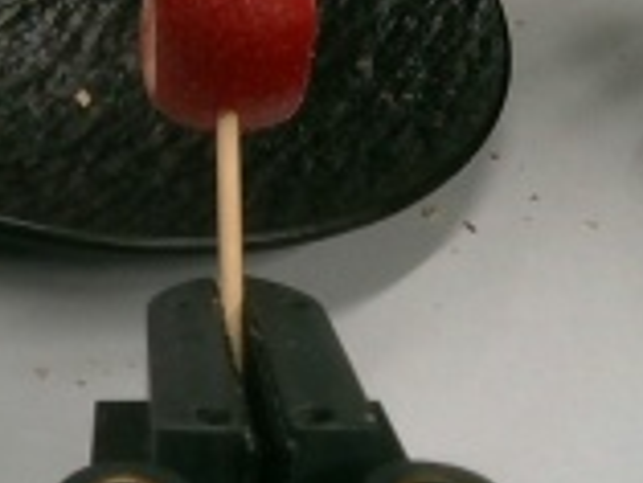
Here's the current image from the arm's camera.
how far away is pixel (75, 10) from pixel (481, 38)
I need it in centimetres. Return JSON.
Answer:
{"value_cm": 10.1}
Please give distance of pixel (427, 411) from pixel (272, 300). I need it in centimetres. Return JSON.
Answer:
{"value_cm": 8.8}
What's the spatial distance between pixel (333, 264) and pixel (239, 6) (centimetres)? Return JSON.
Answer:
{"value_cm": 11.3}
